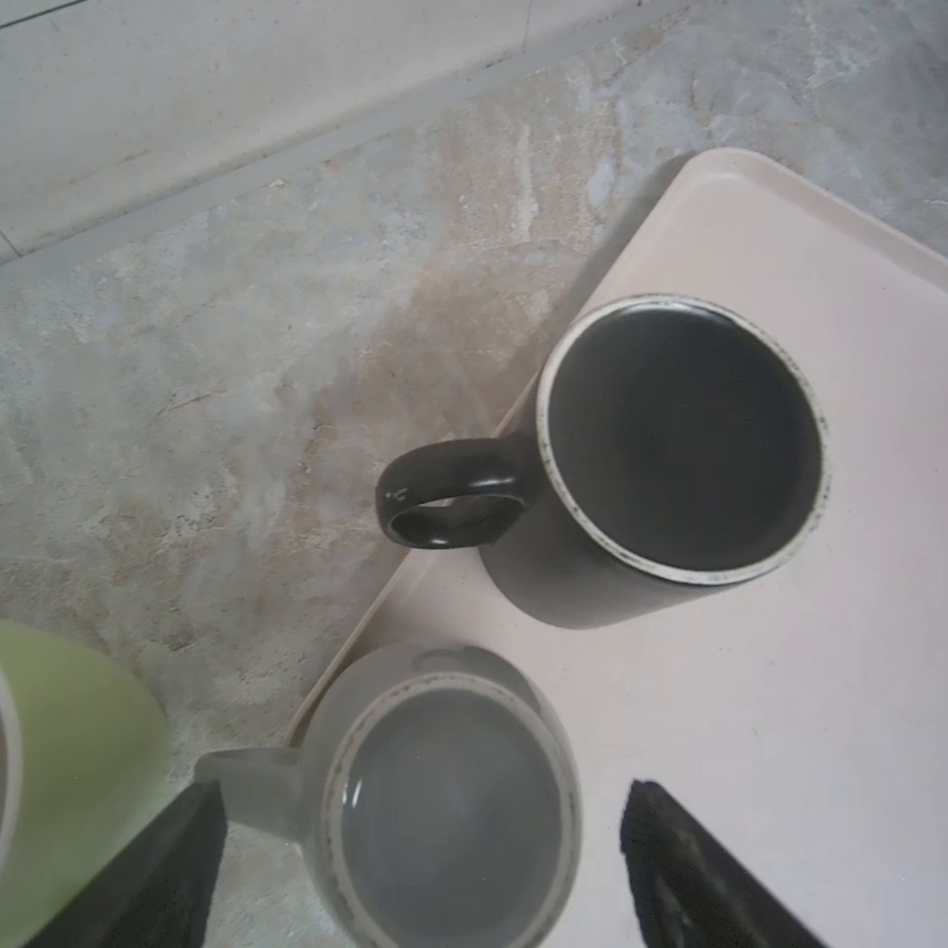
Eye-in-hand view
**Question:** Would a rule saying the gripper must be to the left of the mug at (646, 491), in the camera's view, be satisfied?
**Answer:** yes

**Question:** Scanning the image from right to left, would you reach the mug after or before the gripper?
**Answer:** before

